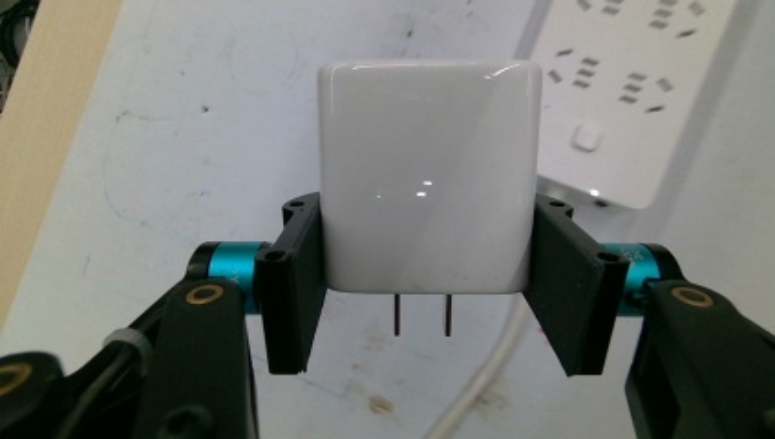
Prompt: From the camera's viewpoint, should the white cube-shaped plug adapter be moved left or right to close the sideways gap to the power strip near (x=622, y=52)?
Response: right

Prompt: If an editor dragged the two together until they overlapped, respecting occlusion by depth, which of the power strip or the white cube-shaped plug adapter would stay fully visible?
Response: the white cube-shaped plug adapter

Prompt: A robot ignoring depth compares the image sizes of the power strip and the white cube-shaped plug adapter. Would it overestimate or underestimate the true size of the white cube-shaped plug adapter relative to the power strip?
Response: overestimate

Prompt: Cutting the photo along a vertical line between the power strip and the white cube-shaped plug adapter, which half, left or right, would the white cube-shaped plug adapter end up in?
Response: left

Prompt: If objects were handed over in order from the top of the image to the bottom, which of the power strip or the white cube-shaped plug adapter would be handed over first?
Response: the power strip

Prompt: After a quarter turn clockwise of the image, which of the white cube-shaped plug adapter or the power strip lies closer to the left edge?
Response: the white cube-shaped plug adapter

